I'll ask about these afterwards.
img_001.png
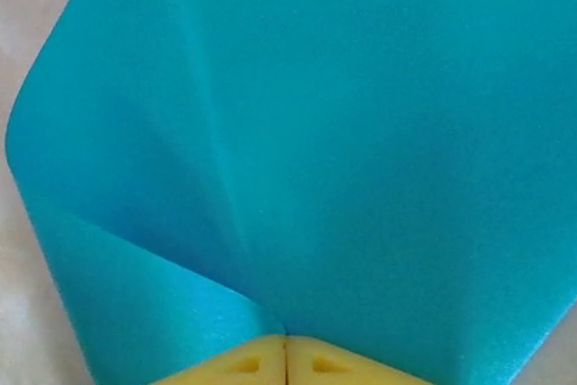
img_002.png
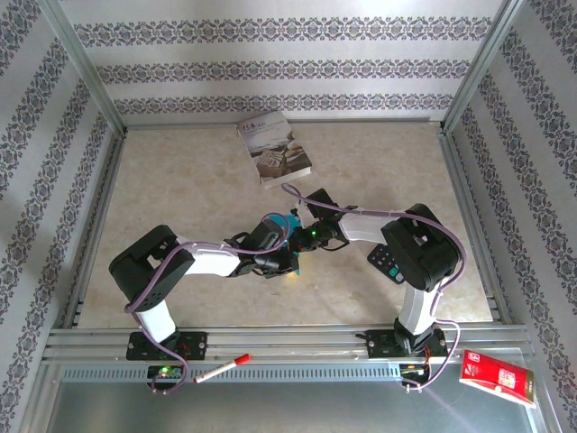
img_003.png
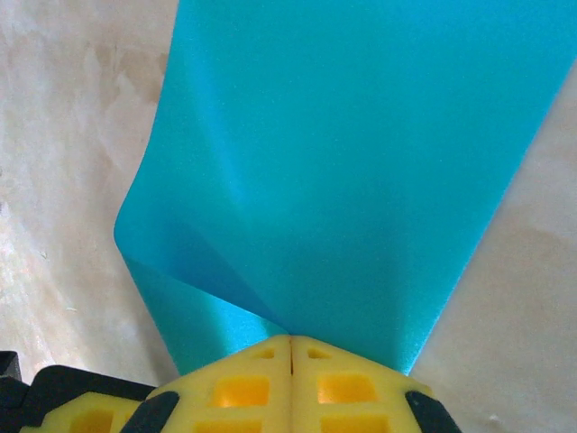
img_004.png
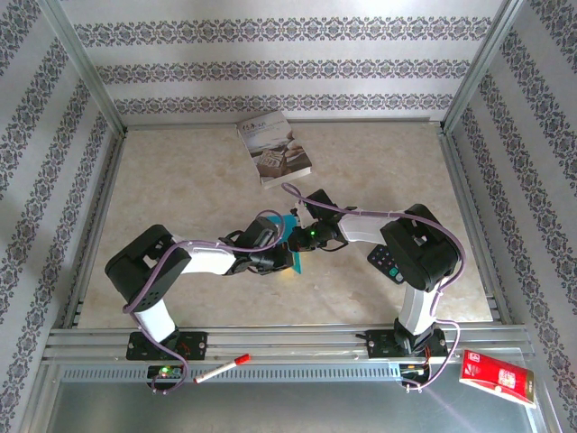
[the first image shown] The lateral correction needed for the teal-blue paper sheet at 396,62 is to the right.
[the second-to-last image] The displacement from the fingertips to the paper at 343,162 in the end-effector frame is 1.1 cm to the right, 5.0 cm up and 0.8 cm forward.
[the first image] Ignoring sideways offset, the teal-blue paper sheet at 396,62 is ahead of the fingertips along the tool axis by 0.7 cm.
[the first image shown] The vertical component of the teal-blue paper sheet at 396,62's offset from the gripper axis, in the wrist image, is 5.0 cm up.
